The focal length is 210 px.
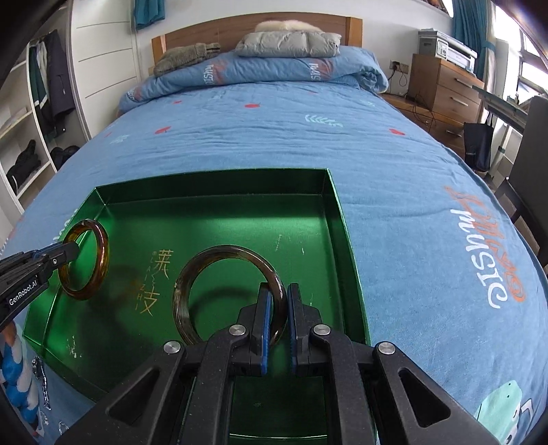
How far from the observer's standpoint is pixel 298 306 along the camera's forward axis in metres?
0.098

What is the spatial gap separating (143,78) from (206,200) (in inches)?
77.54

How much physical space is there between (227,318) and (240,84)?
108.2cm

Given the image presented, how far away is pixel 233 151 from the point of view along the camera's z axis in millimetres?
301

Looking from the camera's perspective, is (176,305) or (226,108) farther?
(226,108)

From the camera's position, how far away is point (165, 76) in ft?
2.667

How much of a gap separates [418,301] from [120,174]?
0.446 meters

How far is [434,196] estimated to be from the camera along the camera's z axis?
0.227 m

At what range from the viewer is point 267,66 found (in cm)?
81.2

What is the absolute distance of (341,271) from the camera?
0.479 ft

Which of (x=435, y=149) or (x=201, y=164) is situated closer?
(x=201, y=164)

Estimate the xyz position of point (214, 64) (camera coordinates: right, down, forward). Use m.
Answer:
(-0.339, -0.896, 0.810)

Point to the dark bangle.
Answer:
(181, 295)

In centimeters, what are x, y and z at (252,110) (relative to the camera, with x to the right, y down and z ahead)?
(-6.9, -31.6, 47.4)

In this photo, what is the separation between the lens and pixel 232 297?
144 mm

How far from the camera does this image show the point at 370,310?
13.7cm

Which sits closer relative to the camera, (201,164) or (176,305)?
(176,305)

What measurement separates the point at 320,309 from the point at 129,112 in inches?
49.83
